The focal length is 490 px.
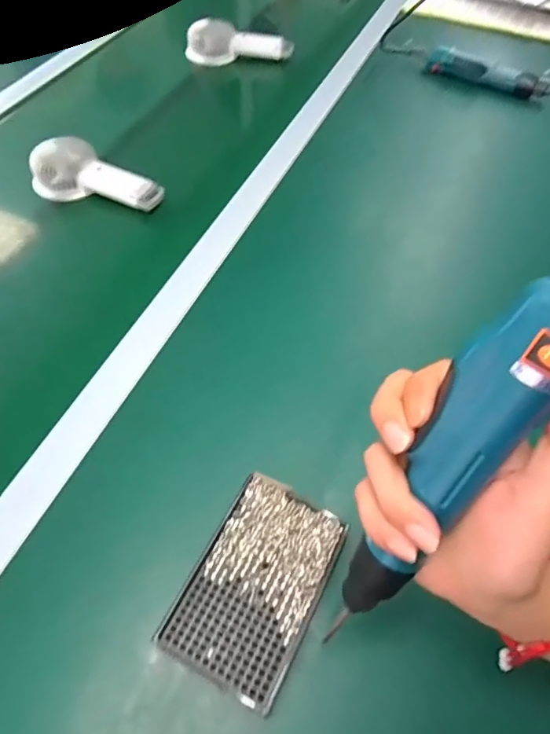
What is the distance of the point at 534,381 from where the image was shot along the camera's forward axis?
0.194 m

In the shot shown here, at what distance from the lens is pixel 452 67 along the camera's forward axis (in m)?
0.820

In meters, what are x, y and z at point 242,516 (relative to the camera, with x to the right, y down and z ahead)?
(-0.025, 0.116, 0.381)

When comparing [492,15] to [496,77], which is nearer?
[496,77]

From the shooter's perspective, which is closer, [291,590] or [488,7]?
[291,590]

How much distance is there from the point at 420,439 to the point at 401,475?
23 millimetres

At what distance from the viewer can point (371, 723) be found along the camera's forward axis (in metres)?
0.333

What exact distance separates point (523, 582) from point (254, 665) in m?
0.191

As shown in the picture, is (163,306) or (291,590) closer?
(291,590)

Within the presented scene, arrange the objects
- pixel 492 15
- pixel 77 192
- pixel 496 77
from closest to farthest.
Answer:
pixel 77 192 → pixel 496 77 → pixel 492 15

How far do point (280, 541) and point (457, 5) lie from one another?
1.185m

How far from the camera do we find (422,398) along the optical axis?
0.742 feet

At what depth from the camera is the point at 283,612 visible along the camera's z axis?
1.132 ft

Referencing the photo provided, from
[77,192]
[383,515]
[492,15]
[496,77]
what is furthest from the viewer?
[492,15]

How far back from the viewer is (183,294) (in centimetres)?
53.8

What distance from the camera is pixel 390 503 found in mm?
235

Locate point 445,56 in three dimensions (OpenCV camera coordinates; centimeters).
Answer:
(28.2, -51.5, 81.1)

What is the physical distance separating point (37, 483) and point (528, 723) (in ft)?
1.307

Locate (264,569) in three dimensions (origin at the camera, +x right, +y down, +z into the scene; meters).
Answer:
(-0.008, 0.149, 0.362)

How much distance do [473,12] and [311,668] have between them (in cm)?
124.2

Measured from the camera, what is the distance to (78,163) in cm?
63.8

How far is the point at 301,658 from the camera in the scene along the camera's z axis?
338mm

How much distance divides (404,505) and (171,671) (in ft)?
0.725
